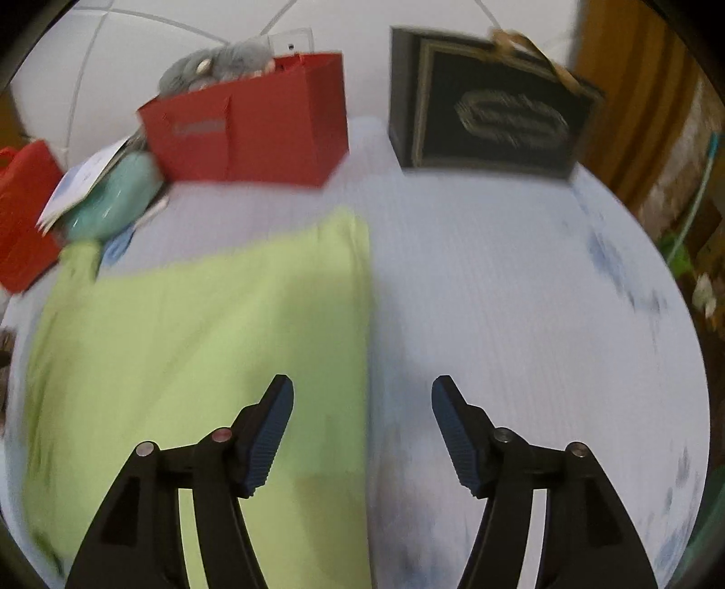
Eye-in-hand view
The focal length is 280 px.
Query: How much distance separates the camera from the spot at pixel (365, 72)?
[1] 41.4 cm
[2] 73.2 cm
[3] 129.3 cm
[4] 228.4 cm
Result: [1] 41.4 cm
Query: Which has the lower depth value, the spot at pixel (154, 415) or the spot at pixel (514, 273)?
[1] the spot at pixel (514, 273)
[2] the spot at pixel (154, 415)
Result: [2] the spot at pixel (154, 415)
Query: How far off is the spot at pixel (526, 260) from whoever took this picture?
[1] 95.6 cm
[2] 24.2 cm
[3] 48.2 cm
[4] 12.2 cm
Result: [2] 24.2 cm
Query: Please identify which of the spot at pixel (300, 263) and the spot at pixel (354, 408) is nearest the camera.
[1] the spot at pixel (300, 263)
[2] the spot at pixel (354, 408)
Result: [2] the spot at pixel (354, 408)
Query: How far is the spot at pixel (526, 260) located from the spot at pixel (300, 263)?
[1] 35.4 cm
[2] 90.8 cm
[3] 22.1 cm
[4] 56.7 cm
Result: [3] 22.1 cm
Query: Give me the depth of the spot at pixel (254, 502).
[1] 30.4 cm
[2] 14.7 cm
Result: [2] 14.7 cm
